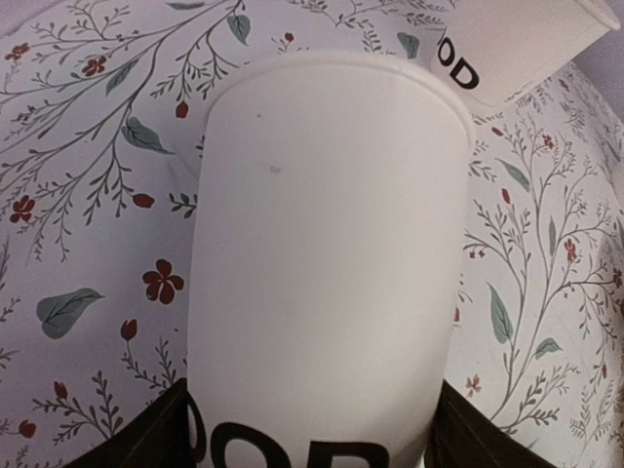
Input: What is the distance between the camera and the spot at (49,192)? I need it in mm.
Output: 120 mm.
Input: What distance is the spot at (47,92) from the camera at? I need it in mm.
Output: 135 mm.
Input: Depth to the spot at (244,292), please. I need it in mm.
Output: 64 mm.
Input: Which is the far one, the spot at (444,452) or the spot at (44,143)?
Output: The spot at (44,143).
Input: How far away does the spot at (378,274) sit from the point where this was shot? I need it in mm.
Output: 61 mm.
